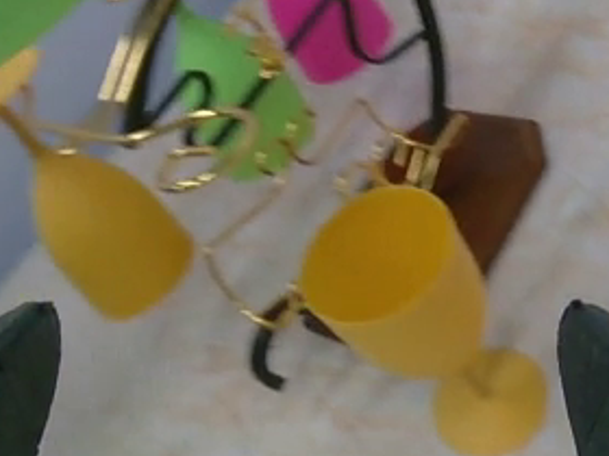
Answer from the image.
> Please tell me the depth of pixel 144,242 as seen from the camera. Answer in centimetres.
Estimated at 54.4 centimetres.
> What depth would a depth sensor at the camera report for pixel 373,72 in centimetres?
78.7 centimetres or so.
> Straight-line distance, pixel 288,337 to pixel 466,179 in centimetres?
Around 17.8 centimetres, point to point.
